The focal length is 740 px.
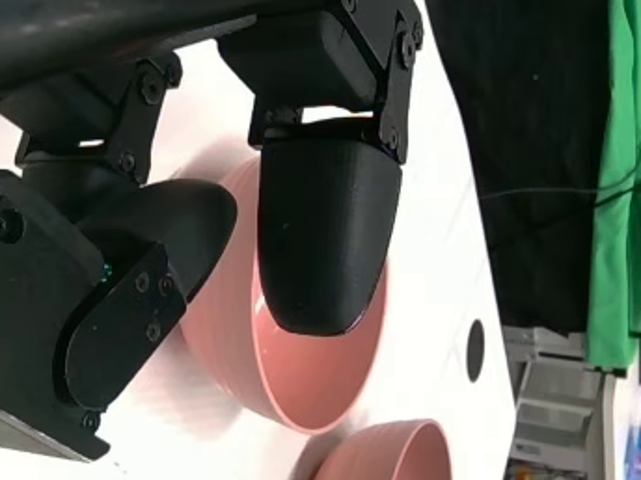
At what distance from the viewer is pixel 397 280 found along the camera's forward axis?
1.754ft

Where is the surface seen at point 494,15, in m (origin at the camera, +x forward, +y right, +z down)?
(0.846, 0.203, -0.263)

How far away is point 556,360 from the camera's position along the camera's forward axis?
3.817 ft

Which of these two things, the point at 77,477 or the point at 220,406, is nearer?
the point at 77,477

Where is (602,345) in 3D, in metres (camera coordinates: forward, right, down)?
(1.085, 0.409, 0.151)

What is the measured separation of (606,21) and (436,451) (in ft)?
1.887

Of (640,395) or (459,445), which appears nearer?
(459,445)

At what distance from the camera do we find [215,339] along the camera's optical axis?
0.874 ft

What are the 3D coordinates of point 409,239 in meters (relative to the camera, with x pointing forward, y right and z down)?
(0.552, 0.066, -0.001)

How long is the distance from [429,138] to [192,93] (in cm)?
31.1

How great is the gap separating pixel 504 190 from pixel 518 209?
36mm

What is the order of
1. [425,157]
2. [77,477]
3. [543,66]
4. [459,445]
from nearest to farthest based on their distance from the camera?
[77,477]
[425,157]
[459,445]
[543,66]

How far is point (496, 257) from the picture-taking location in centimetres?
106.3

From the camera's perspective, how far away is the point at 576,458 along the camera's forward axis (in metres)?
1.422

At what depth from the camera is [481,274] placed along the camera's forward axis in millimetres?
720

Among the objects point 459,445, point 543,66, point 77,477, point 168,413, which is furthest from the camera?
point 543,66

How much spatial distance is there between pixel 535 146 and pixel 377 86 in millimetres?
846

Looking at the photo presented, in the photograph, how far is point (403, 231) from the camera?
1.783ft

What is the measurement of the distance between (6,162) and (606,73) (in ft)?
2.538

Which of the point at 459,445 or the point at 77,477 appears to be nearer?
the point at 77,477

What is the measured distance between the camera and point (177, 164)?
1.010 ft

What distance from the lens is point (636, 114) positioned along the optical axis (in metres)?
0.929

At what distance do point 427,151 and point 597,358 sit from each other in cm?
65.1
